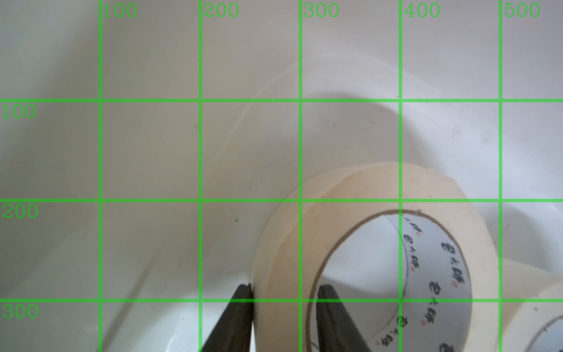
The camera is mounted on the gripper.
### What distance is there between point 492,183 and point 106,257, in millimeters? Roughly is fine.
229mm

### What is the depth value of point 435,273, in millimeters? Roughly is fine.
105mm

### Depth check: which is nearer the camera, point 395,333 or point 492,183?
point 395,333

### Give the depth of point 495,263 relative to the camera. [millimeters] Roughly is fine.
94mm

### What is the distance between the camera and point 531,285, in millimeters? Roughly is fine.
104mm

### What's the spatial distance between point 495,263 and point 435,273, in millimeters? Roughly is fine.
24mm

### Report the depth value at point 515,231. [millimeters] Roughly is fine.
147mm

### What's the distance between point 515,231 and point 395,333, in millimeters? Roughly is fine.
119mm

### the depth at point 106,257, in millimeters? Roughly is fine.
96mm

